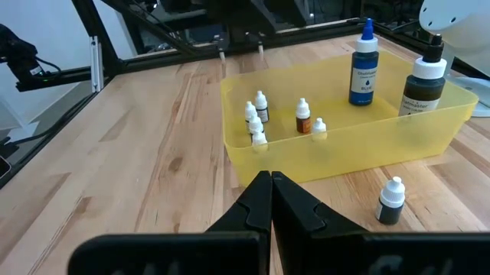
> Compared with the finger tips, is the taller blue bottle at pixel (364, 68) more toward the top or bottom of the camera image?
Top.
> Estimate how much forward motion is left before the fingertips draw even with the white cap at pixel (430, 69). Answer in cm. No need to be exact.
About 16 centimeters.
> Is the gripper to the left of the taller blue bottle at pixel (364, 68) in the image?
Yes.
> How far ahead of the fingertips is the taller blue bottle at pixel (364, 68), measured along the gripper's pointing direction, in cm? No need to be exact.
About 27 centimeters.
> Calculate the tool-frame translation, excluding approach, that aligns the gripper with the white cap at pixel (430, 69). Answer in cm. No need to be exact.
Right: 17 centimeters and up: 3 centimeters.
